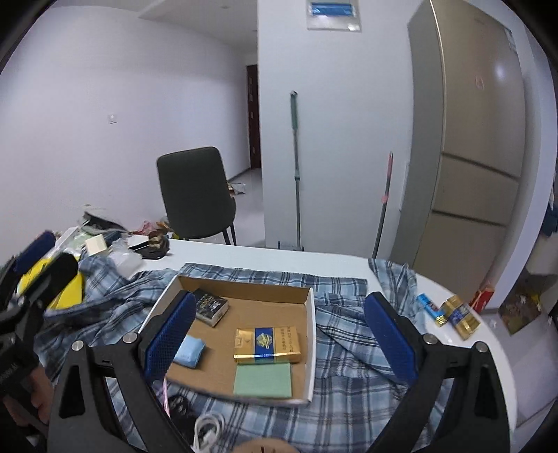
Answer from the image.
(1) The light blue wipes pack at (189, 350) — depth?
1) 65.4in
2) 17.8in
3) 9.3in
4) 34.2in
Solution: 3
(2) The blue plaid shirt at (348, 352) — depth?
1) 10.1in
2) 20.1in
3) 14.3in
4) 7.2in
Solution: 1
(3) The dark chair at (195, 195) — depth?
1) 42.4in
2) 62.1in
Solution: 1
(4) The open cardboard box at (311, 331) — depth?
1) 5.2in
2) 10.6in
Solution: 2
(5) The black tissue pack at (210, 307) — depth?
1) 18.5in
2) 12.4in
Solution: 2
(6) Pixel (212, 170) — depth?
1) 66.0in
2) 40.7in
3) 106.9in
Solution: 2
